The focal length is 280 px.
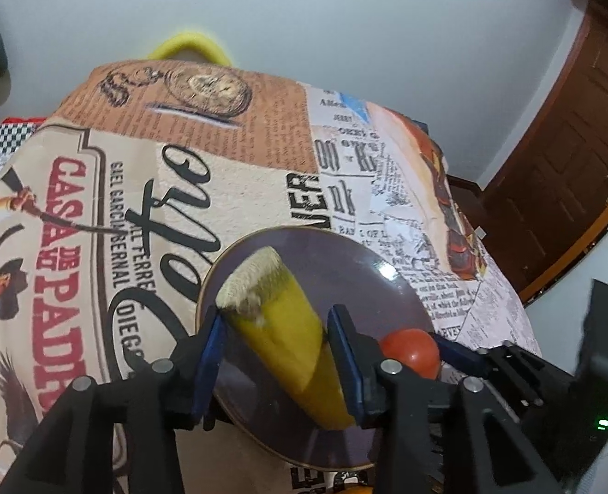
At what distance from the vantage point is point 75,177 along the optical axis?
7.66 inches

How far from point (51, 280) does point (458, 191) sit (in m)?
2.19

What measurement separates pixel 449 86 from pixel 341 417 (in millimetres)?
1626

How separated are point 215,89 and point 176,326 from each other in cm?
33.0

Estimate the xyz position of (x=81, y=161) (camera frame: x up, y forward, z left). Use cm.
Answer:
(8.3, 20.4, 21.4)

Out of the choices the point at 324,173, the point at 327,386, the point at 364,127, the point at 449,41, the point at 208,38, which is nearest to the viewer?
the point at 327,386

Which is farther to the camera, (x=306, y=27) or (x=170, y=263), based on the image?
(x=306, y=27)

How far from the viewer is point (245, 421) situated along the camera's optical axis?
123mm

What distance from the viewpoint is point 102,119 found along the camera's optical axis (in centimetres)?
23.5

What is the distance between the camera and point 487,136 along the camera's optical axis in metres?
1.55

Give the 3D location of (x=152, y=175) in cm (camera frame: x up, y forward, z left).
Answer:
(6.9, 24.1, 14.6)

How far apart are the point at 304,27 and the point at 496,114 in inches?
53.88

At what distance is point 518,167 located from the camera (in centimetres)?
152.7

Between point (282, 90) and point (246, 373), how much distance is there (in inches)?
16.00

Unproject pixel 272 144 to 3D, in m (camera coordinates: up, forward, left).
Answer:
(0.129, 0.340, 0.038)

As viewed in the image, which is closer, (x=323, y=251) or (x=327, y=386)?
(x=327, y=386)

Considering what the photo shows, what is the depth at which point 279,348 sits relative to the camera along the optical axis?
101 mm

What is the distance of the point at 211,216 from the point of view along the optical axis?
24.7 cm

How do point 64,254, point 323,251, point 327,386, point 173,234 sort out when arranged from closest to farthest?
point 327,386
point 64,254
point 173,234
point 323,251

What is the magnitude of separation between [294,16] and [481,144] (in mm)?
1491

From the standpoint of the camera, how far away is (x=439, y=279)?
11.25 inches

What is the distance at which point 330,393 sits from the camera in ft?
0.36

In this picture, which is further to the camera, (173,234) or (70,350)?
(173,234)
